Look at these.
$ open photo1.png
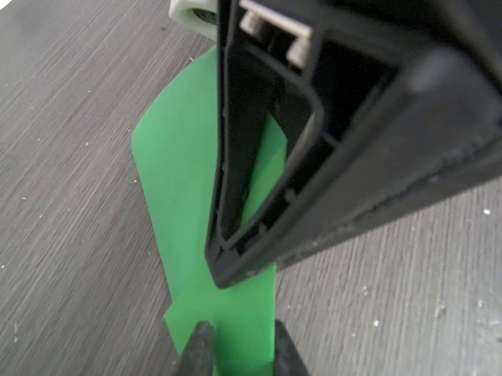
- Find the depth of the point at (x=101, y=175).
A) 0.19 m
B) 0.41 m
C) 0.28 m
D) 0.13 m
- A
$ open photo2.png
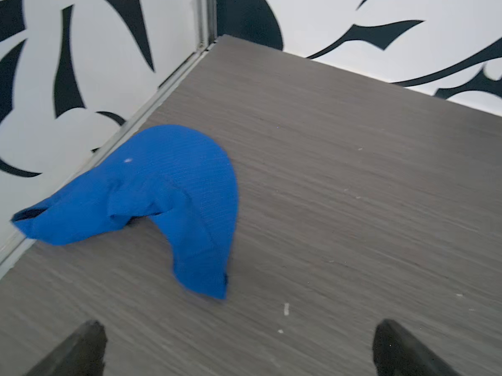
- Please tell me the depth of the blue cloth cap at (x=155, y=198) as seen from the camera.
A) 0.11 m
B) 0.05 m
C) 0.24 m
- C
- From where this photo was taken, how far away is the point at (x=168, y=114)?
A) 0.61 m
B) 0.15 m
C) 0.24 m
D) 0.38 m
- D
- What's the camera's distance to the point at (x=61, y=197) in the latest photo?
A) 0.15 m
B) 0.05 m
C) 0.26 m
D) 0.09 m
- C
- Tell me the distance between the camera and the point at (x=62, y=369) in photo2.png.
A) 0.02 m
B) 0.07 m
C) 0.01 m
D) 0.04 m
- B
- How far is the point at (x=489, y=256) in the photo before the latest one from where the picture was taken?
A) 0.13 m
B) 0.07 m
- A
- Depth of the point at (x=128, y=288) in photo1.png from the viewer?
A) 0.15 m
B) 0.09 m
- A
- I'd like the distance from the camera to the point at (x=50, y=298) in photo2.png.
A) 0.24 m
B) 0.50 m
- A
